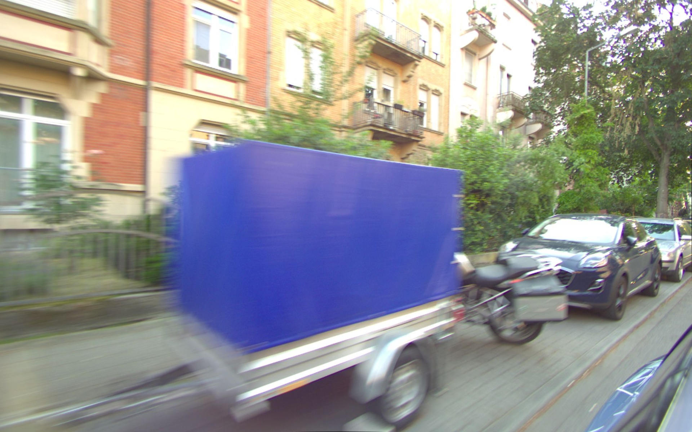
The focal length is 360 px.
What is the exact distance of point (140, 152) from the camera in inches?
383

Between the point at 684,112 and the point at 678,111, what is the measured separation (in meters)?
1.90

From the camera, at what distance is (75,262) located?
404cm

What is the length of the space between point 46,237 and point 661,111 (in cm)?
2175

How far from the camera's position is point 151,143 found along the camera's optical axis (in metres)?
9.81

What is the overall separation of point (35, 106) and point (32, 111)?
17 cm

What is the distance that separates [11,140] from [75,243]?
681 cm

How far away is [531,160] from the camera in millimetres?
12244

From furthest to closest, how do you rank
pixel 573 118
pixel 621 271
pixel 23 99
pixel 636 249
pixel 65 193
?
1. pixel 573 118
2. pixel 23 99
3. pixel 636 249
4. pixel 621 271
5. pixel 65 193

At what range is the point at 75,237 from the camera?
160 inches

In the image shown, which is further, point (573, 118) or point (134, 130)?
point (573, 118)

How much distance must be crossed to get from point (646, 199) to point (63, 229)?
1072 inches

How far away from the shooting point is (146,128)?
9.71 metres

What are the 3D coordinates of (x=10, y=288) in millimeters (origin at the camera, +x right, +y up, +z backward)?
(-4010, -899, -4345)

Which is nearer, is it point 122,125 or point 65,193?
point 65,193

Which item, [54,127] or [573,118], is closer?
[54,127]

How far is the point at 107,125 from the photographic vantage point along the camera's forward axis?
9.23 metres

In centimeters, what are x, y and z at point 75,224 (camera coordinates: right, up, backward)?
(-301, -14, -405)

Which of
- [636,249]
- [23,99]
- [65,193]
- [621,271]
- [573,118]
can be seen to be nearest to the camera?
[65,193]

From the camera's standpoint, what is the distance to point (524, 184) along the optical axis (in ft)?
38.1

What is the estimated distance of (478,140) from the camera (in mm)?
9685

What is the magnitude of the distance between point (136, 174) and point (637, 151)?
933 inches

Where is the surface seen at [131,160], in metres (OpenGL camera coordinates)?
(-5.64, 1.34, -9.60)
